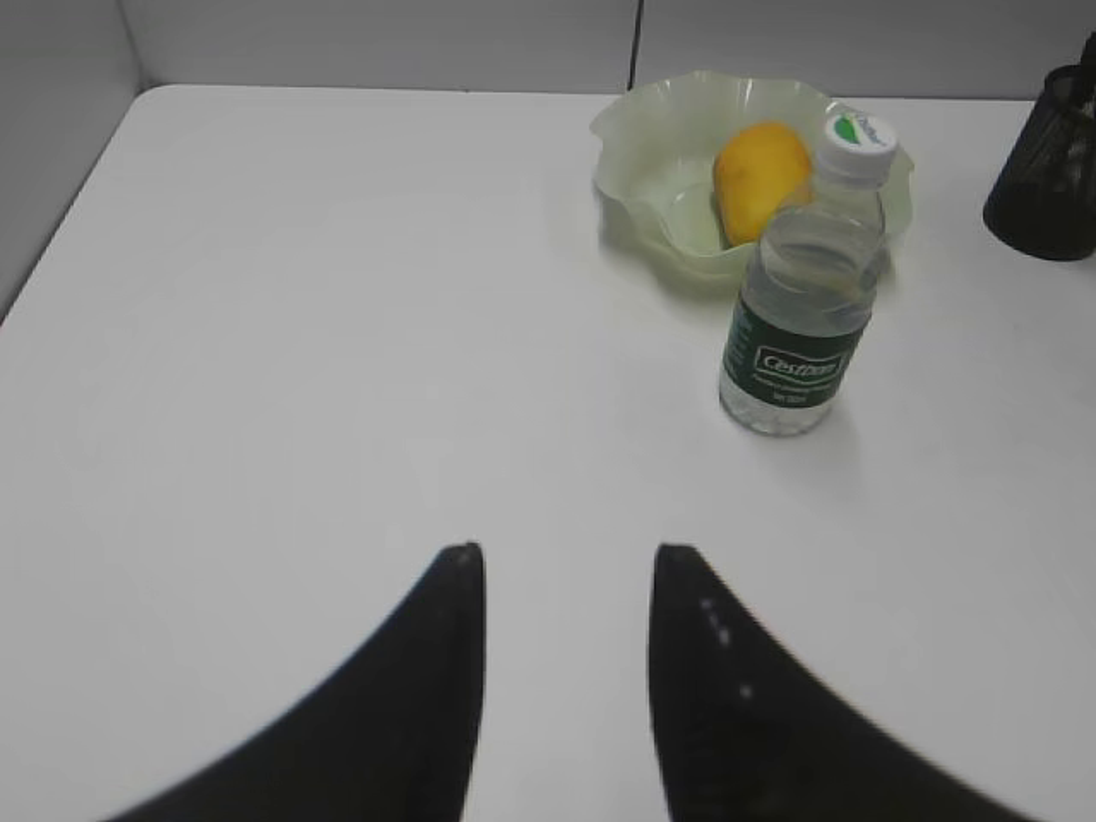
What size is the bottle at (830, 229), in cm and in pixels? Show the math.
Real size ~ 16.8 cm
Endpoints: (759, 430), (872, 115)
Size in pixels = sqrt((872 - 759)**2 + (430 - 115)**2) = 335 px
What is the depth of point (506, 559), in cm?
39.7
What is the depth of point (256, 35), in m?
0.652
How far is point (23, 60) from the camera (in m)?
0.513
